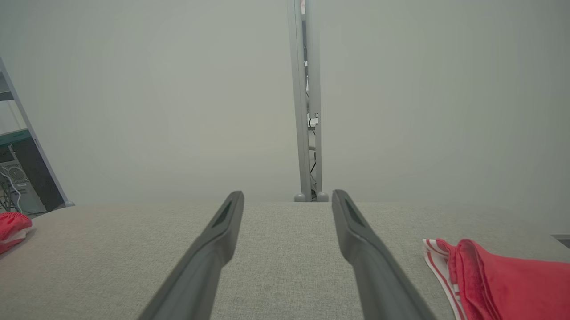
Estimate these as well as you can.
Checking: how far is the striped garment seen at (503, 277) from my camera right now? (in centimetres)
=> That's 19.0 cm.
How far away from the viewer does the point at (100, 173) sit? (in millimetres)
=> Its depth is about 816 mm.
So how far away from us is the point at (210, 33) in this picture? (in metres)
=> Estimated at 0.609 m.
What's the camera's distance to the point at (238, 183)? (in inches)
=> About 29.8 in from the camera.
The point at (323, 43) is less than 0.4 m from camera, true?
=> no
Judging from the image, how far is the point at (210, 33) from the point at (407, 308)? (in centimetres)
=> Just about 72.0 cm.
